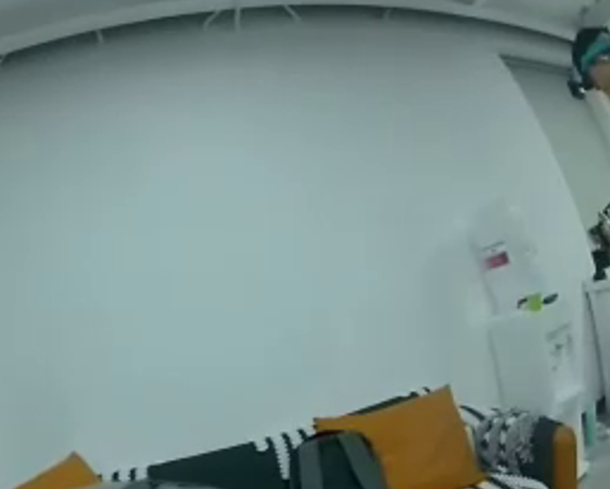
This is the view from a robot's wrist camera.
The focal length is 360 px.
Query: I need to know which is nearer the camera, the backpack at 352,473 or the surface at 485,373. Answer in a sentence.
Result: That's the backpack at 352,473.
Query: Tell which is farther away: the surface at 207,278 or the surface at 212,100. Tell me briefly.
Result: The surface at 212,100.
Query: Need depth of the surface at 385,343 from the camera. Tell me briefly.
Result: About 1.61 m from the camera.
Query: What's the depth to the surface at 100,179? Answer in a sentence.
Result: It's 1.40 m away.
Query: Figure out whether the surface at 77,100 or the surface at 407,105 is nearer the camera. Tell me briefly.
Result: Going with the surface at 77,100.
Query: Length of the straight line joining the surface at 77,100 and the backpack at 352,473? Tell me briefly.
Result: Close to 1.94 m.
